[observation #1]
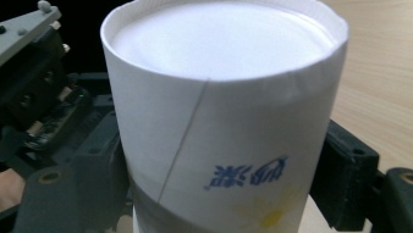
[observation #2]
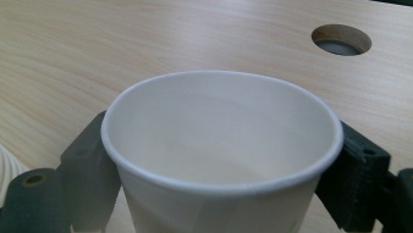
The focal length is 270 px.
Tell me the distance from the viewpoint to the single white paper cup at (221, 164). 11.5 cm
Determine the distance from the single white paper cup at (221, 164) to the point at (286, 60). 14.6 cm
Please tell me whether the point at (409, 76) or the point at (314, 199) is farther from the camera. the point at (409, 76)
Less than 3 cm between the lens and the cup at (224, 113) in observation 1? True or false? false
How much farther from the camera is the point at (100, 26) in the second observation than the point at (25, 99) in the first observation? 13.3 cm
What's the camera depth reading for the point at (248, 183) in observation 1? 5.8 cm
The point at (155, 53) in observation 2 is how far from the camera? 24.2 cm
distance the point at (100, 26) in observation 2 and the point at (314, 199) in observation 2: 26.0 cm
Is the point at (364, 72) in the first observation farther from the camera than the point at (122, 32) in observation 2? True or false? true
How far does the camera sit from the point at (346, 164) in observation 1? 7.2 cm
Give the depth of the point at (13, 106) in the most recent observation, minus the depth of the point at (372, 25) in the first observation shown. -17.3 cm
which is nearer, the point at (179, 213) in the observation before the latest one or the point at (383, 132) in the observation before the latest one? the point at (179, 213) in the observation before the latest one
